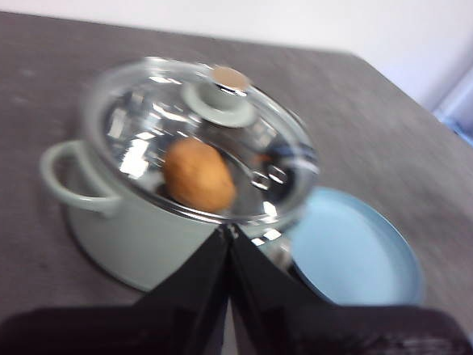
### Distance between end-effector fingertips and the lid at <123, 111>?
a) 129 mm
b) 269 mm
b

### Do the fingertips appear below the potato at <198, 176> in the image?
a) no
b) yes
b

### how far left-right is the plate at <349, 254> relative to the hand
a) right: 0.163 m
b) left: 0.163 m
a

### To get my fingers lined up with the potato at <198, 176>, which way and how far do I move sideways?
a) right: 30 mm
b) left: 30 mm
b

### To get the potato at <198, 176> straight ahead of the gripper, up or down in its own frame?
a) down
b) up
a

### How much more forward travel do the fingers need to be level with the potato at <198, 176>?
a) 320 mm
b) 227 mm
b

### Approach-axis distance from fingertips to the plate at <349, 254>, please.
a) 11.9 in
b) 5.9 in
a

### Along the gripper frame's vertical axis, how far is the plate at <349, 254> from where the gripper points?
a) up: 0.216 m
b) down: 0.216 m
b

